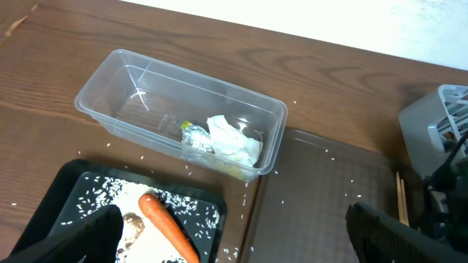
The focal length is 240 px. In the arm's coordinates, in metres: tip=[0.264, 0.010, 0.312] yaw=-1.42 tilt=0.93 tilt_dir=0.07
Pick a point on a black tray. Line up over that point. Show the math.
Black tray: at (57, 209)
Where the gripper would land: (212, 243)
Offset right in the picture ≈ -0.247 m
Offset up in the picture ≈ 0.046 m
Picture right, in the arm's axes = (cos(yaw), sin(yaw)) = (cos(-1.42), sin(-1.42)) = (0.150, -0.989)
Picture up, in the arm's axes = (-sin(yaw), cos(yaw)) = (0.989, 0.150)
Move = offset right * picture right + offset up * picture up = -0.247 * (0.150, -0.989) + 0.046 * (0.989, 0.150) = (0.008, 0.251) m
Target = tip + move = (0.264, 0.010) + (0.008, 0.251) = (0.272, 0.261) m
Length of the move = sqrt(0.008^2 + 0.251^2) = 0.251 m
Lined up before moving (within 0.02 m)? 0.251 >= 0.02, so no
